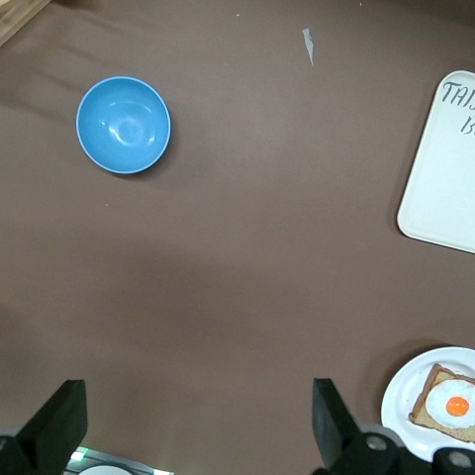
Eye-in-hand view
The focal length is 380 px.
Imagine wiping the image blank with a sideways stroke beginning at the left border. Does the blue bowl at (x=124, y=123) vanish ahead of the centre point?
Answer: Yes.
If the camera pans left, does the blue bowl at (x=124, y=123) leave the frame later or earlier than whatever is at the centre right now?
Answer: Later.
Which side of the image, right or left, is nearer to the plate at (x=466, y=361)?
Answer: Right.
